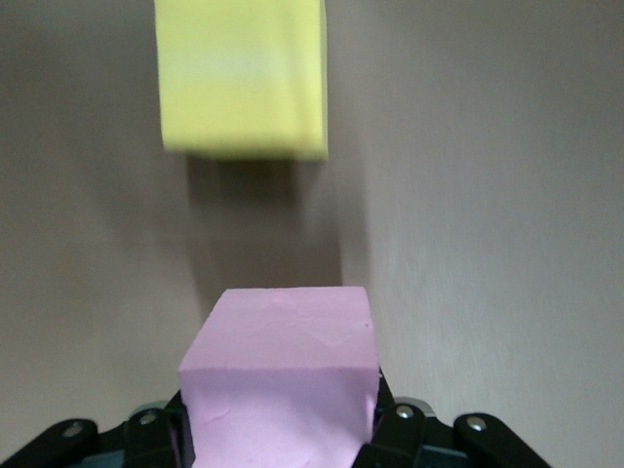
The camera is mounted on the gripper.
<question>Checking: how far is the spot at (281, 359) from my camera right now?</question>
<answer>4.5 inches</answer>
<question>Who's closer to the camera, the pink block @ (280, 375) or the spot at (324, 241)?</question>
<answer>the pink block @ (280, 375)</answer>
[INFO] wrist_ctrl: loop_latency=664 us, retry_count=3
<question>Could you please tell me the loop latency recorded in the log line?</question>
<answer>The recorded loop latency is 664 us.</answer>
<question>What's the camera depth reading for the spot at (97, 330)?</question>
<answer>8.5 inches</answer>
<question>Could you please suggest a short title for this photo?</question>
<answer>Gripper with two pastel blocks</answer>
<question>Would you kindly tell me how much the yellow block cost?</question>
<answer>I'm sorry, but I can't tell the yellow block's price from a photo.</answer>
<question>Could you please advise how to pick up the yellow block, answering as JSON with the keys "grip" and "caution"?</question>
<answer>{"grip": "close the fingers evenly on two opposite sides", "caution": "use gentle force to avoid denting it"}</answer>
